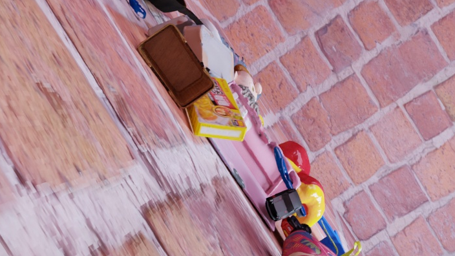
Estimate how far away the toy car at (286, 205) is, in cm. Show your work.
Edges: (267, 212), (299, 197)
Actual span ~ 5.9 cm
Span in the image = sqrt((299 - 267)**2 + (212 - 197)**2) = 35 px
Focal length ~ 590 px
Depth = focal length * actual span / span in the image = 590 * 5.9 / 35 = 99.5 cm
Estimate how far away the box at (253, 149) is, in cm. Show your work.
Edges: (231, 84), (273, 229)
Actual span ~ 25.7 cm
Span in the image = sqrt((273 - 231)**2 + (229 - 84)**2) = 151 px
Depth = focal length * actual span / span in the image = 590 * 25.7 / 151 = 100.4 cm
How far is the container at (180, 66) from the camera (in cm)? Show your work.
Edges: (153, 33), (198, 98)
Actual span ~ 11.4 cm
Span in the image = sqrt((198 - 153)**2 + (98 - 33)**2) = 79 px
Depth = focal length * actual span / span in the image = 590 * 11.4 / 79 = 85.1 cm
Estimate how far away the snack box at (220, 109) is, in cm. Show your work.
Edges: (216, 78), (216, 138)
Actual span ~ 9.3 cm
Span in the image = 138 - 78 = 60 px
Depth = focal length * actual span / span in the image = 590 * 9.3 / 60 = 91.5 cm
